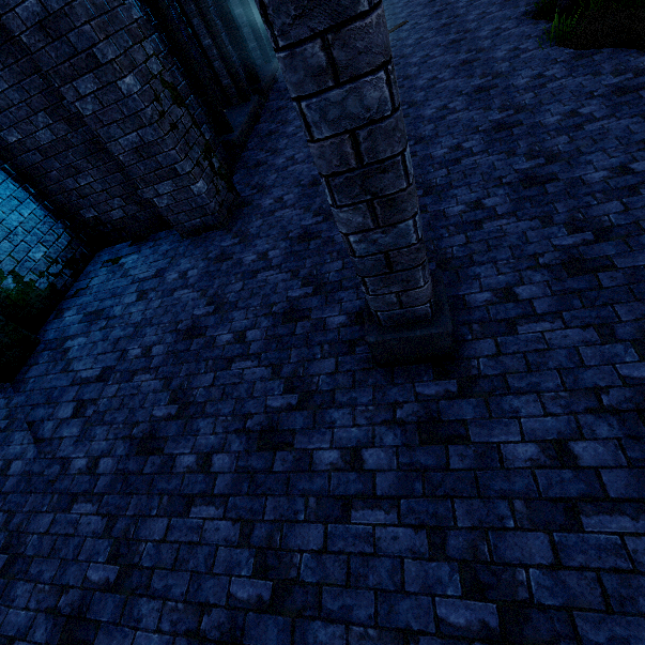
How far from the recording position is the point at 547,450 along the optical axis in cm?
244

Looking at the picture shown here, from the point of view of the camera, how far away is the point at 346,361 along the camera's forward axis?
3499 millimetres

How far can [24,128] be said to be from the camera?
5550mm

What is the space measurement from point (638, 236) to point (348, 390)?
3088 millimetres

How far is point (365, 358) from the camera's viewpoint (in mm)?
3435

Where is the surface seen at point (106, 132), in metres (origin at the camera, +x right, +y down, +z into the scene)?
(-3.16, -2.79, 4.98)

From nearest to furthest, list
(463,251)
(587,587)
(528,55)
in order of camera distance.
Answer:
1. (587,587)
2. (463,251)
3. (528,55)

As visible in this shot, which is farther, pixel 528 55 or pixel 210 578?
pixel 528 55

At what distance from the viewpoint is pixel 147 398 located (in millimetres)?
4187

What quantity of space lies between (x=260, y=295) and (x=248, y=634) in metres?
3.38

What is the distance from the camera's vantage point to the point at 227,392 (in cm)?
380

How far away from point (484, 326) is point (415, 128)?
14.4ft

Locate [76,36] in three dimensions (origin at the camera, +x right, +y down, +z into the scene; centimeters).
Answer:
(-297, -345, 409)

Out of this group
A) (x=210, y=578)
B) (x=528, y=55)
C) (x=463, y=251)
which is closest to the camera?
(x=210, y=578)

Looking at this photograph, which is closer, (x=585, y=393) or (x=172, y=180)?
(x=585, y=393)

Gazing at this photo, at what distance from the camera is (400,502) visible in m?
2.57

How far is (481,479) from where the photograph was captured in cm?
247

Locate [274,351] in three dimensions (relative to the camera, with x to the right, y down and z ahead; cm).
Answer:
(-55, 33, 393)

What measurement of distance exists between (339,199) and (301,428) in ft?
6.95

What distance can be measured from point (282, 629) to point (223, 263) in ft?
14.8

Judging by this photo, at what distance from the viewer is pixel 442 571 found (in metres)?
2.24

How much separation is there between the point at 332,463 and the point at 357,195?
2155 millimetres

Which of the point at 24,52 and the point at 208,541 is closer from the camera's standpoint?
the point at 208,541
